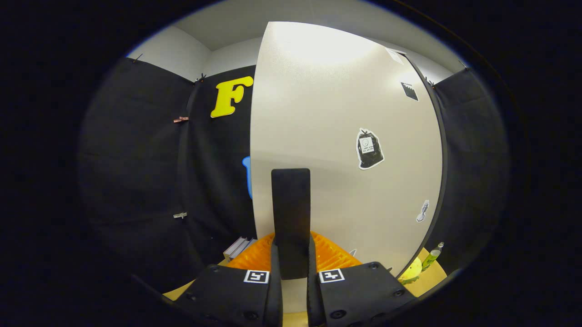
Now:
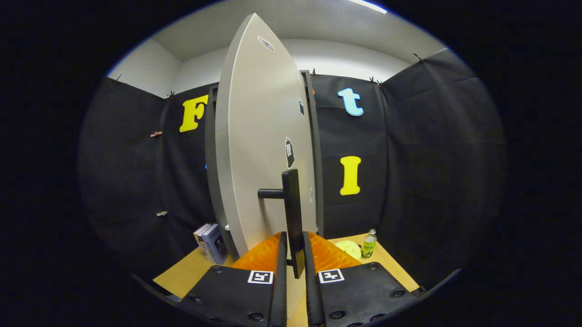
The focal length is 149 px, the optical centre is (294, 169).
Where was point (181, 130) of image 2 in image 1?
[212, 115]
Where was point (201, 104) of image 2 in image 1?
[240, 86]
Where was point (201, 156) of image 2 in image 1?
[238, 148]
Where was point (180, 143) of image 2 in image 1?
[211, 131]
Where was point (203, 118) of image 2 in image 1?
[242, 101]
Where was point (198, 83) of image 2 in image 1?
[236, 65]
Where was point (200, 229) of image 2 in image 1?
[233, 246]
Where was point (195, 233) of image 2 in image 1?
[226, 252]
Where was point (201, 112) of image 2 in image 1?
[240, 95]
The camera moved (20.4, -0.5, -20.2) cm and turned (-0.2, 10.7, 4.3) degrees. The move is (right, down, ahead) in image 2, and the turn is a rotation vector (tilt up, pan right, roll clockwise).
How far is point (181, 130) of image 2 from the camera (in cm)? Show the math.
Same point in image 1: (212, 115)
Lens distortion: too large to triangulate
Depth ≈ 92.0 cm
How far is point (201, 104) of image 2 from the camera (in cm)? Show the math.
Same point in image 1: (240, 86)
Lens distortion: too large to triangulate
Depth ≈ 92.9 cm
